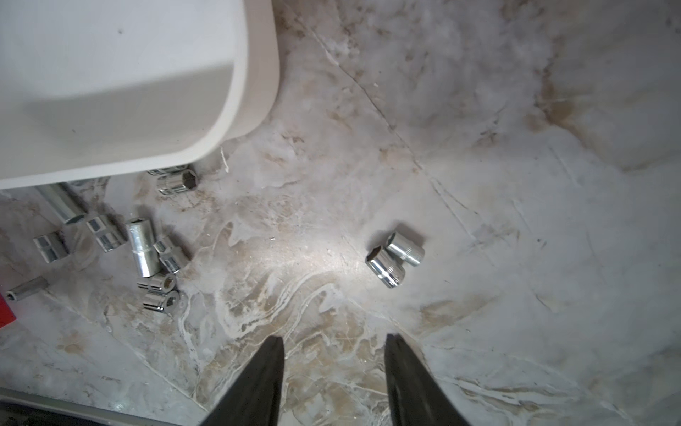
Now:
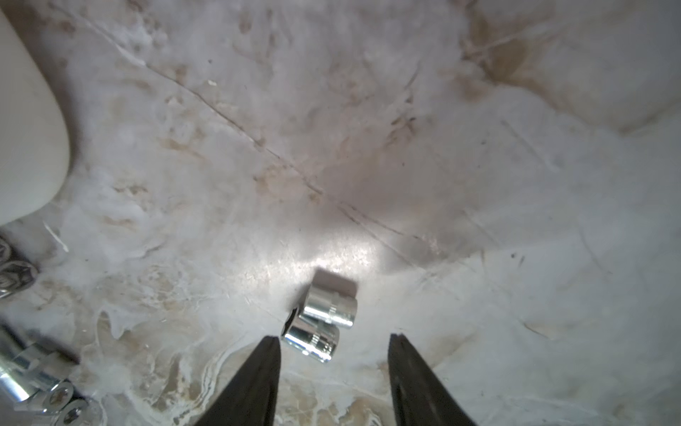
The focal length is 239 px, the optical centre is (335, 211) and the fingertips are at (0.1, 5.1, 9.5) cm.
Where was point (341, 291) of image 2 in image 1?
[414, 241]
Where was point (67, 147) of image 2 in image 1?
[272, 104]
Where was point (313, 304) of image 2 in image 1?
[396, 243]
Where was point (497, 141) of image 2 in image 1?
[544, 159]
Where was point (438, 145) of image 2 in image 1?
[506, 153]
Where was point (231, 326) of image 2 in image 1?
[321, 253]
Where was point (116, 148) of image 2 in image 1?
[296, 110]
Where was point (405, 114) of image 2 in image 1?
[491, 129]
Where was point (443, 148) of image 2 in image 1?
[509, 156]
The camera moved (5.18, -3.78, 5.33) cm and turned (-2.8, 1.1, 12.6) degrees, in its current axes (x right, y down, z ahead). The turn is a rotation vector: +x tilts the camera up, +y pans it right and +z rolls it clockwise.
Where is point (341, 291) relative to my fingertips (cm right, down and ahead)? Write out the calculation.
In image 1: (414, 241)
Lens distortion: small
Corrected for the turn = (414, 241) rotated by (2.8, -1.1, -12.6) degrees = (412, 212)
Parallax in y = 212 − 291 = -79 px
Pixels from centre = 212 − 211 = 1 px
Depth = (focal length × move down − pixels from centre × move ahead) ÷ parallax = (239 × (-3.78) − 1 × 5.33) ÷ (-79) = (-903.42 − 5.33) ÷ (-79) = -908.75 ÷ (-79) = 11.5 cm
Right of the camera ≈ 0.3 cm
Down from the camera ≈ 3.6 cm
Offset = (right, down, depth) − fingertips = (0.3, 3.6, 11.5) − (0.1, 5.1, 9.5) = (0.2, -1.5, 2.0) cm
Between the fingers? no
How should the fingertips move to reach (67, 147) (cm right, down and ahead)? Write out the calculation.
In image 1: (272, 104)
Lens distortion: small
Corrected for the turn = (272, 104) rotated by (2.8, -1.1, -12.6) degrees = (242, 107)
Parallax in x = 242 − 67 = 175 px
Pixels from centre = 242 − 335 = -93 px
Depth = (focal length × move right − pixels from centre × move ahead) ÷ parallax = (239 × 5.18 − (-93) × 5.33) ÷ 175 = (1238.02 − (-495.69)) ÷ 175 = 1733.71 ÷ 175 = 9.9 cm
Right of the camera ≈ -11.2 cm
Down from the camera ≈ -2.5 cm
Offset = (right, down, depth) − fingertips = (-11.2, -2.5, 9.9) − (0.1, 5.1, 9.5) = (-11.3, -7.6, 0.4) cm
Between the fingers? no
